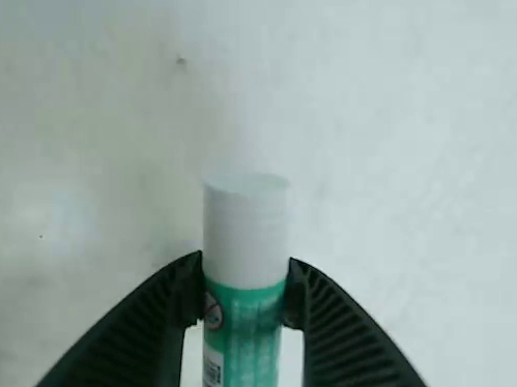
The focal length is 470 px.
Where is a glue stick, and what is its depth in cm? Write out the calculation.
Location: (245, 254)
Edge pixels: (204, 313), (279, 314)
Size in pixels = √((279 - 204)² + (314 - 313)²) = 75 px
True size ≈ 2.0 cm
Depth = focal length × true size / size in pixels = 470 × 2.0 / 75 = 12.5 cm
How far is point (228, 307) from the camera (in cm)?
12.1
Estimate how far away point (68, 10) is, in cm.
14.2
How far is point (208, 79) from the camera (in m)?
0.151
